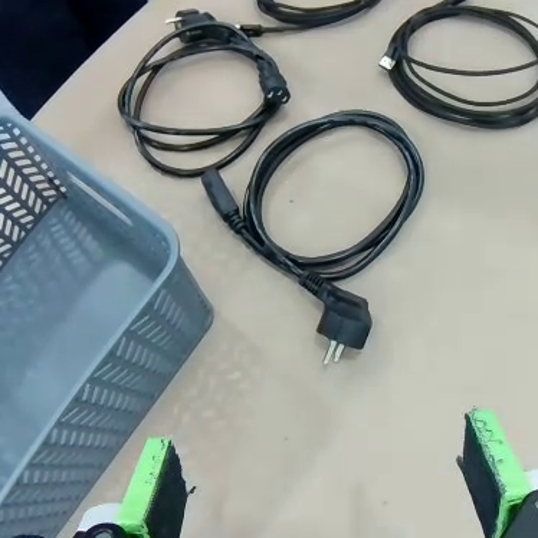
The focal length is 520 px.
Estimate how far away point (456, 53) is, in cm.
47.6
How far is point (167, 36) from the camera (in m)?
0.467
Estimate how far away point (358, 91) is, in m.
0.465
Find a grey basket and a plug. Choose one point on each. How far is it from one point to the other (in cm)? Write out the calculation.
Grey basket: at (36, 307), depth ~ 40.9 cm
Plug: at (345, 321), depth ~ 35.7 cm
Gap in the image plane ~ 26.5 cm
Depth gap = 40.9 - 35.7 = 5.2 cm
Distance = sqrt(gap in the image plane**2 + depth gap**2) = sqrt(26.5**2 + 5.2**2) = 27.0 cm
